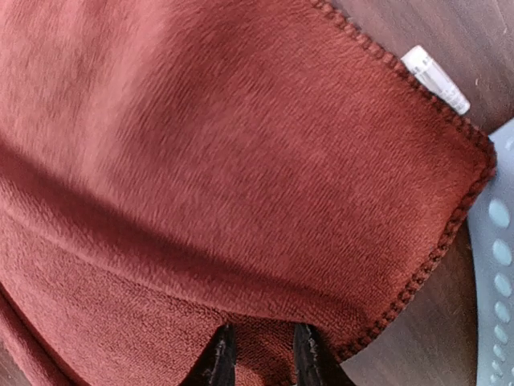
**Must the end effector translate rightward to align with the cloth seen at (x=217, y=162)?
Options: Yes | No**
No

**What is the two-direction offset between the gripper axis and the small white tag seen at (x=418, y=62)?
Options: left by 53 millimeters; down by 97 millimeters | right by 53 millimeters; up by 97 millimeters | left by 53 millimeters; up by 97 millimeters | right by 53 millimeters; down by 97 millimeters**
right by 53 millimeters; up by 97 millimeters

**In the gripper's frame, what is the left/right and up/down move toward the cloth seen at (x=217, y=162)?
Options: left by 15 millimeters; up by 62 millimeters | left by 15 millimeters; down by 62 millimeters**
left by 15 millimeters; up by 62 millimeters

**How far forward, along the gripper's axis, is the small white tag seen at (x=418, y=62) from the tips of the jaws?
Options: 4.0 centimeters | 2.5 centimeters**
2.5 centimeters

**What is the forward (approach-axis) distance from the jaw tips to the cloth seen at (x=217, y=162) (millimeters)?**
15 millimeters

